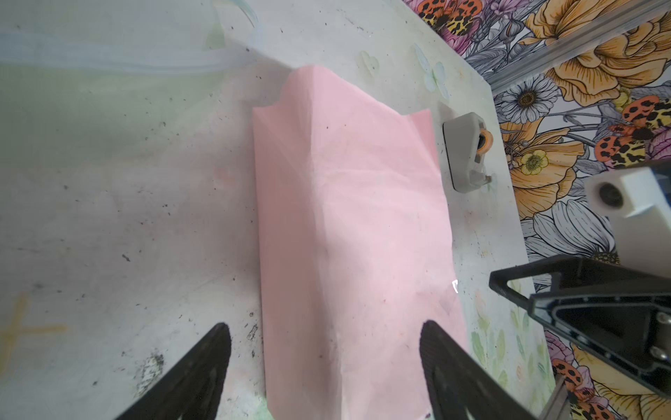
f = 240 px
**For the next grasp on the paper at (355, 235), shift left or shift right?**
Right

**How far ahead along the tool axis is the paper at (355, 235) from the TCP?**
~0.052 m

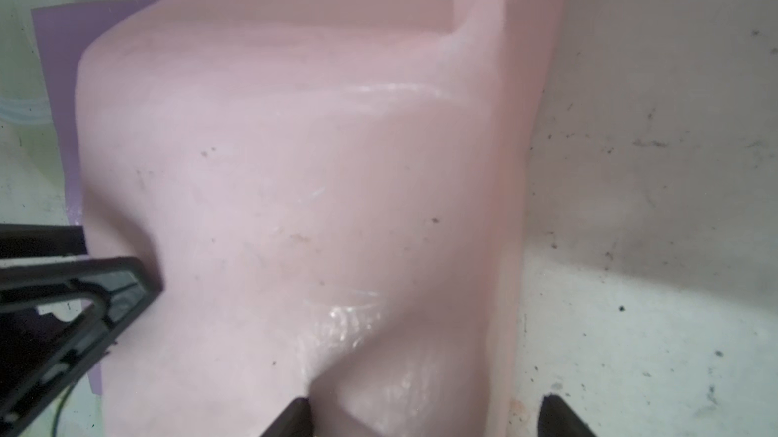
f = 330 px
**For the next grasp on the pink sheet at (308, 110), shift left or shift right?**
Left

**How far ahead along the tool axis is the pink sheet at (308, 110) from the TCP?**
~0.016 m

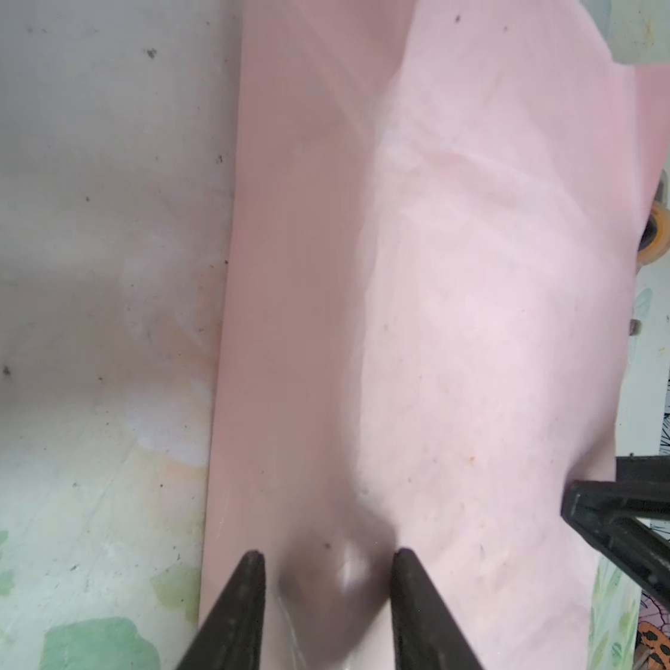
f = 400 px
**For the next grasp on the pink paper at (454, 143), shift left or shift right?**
Right

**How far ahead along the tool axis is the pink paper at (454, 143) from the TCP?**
~0.034 m

